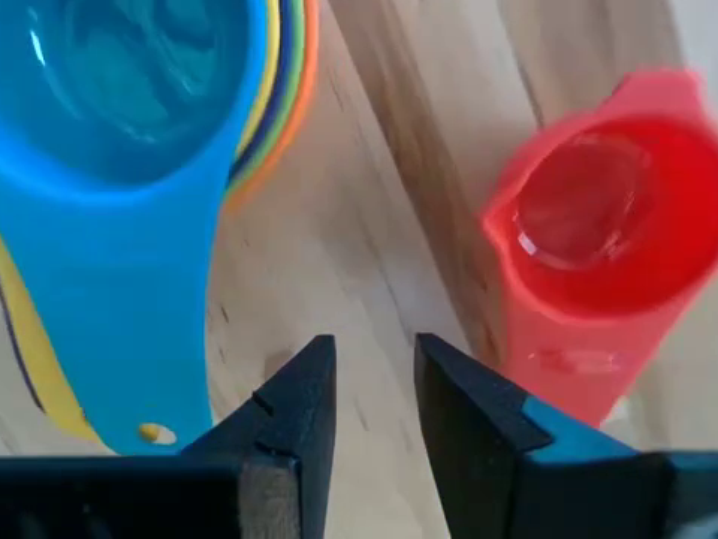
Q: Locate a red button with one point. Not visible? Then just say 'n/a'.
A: n/a
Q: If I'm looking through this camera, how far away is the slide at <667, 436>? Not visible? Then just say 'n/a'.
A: n/a
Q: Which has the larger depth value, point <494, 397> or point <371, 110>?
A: point <371, 110>
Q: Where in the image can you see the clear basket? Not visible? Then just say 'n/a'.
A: n/a
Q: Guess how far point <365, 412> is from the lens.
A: 0.181 meters
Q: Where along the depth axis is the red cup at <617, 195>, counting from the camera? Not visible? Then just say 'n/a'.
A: 0.146 meters
